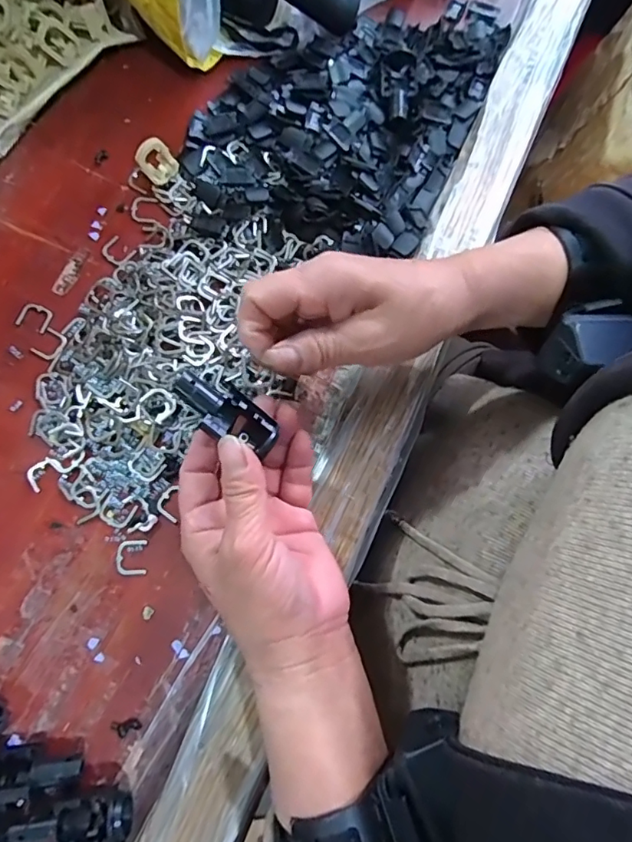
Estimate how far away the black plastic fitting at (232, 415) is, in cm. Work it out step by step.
Endpoints: (176, 378), (273, 447)
Real size ≈ 5.7 cm
Apparent size = √((273 - 176)² + (447 - 378)²) = 119 px
Focal length ≈ 520 px
Distance from the camera = focal length × real size / apparent size = 520 × 5.7 / 119 = 24.9 cm
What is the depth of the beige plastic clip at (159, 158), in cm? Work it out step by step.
Endpoints: (142, 141), (169, 181)
Real size ≈ 3.2 cm
Apparent size = √((169 - 142)² + (181 - 141)²) = 48 px
Distance from the camera = focal length × real size / apparent size = 520 × 3.2 / 48 = 34.7 cm
